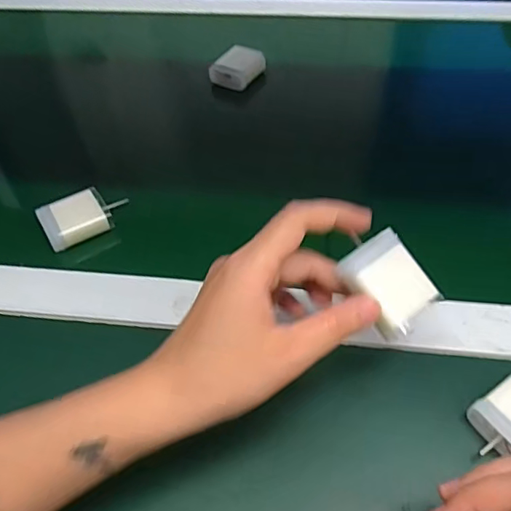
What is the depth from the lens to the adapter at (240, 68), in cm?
54.9
